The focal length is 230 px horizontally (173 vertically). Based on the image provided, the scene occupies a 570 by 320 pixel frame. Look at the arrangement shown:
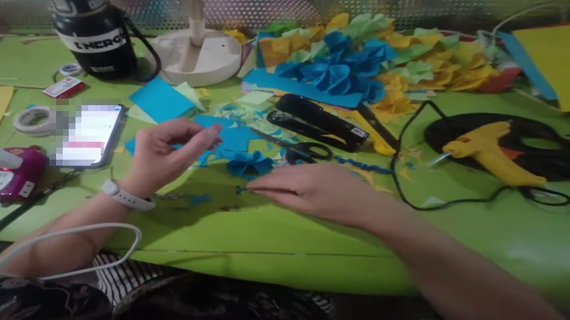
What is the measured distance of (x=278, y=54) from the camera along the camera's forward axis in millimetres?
498

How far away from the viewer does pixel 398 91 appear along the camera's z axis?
48.7 cm

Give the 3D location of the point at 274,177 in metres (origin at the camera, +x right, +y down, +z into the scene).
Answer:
(-0.011, 0.024, 0.243)

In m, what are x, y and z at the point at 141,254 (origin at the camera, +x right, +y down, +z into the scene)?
(-0.162, 0.148, 0.228)

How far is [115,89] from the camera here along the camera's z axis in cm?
37.8

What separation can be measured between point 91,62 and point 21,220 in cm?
36.2

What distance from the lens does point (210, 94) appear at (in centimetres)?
42.3

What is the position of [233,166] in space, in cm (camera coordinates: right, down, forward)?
(-7.1, 1.2, 32.6)

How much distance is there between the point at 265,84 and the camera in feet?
1.504

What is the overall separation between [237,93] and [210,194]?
0.261 metres

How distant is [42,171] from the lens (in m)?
0.239

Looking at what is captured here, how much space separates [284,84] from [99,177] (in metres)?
0.386

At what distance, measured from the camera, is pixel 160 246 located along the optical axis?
9.61 inches

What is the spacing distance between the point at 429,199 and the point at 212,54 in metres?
0.457

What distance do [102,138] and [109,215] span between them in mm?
193

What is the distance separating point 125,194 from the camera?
0.197 meters

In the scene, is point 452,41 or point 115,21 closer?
point 115,21

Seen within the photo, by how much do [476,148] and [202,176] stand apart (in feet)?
1.220

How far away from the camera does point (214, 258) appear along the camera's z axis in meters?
0.250
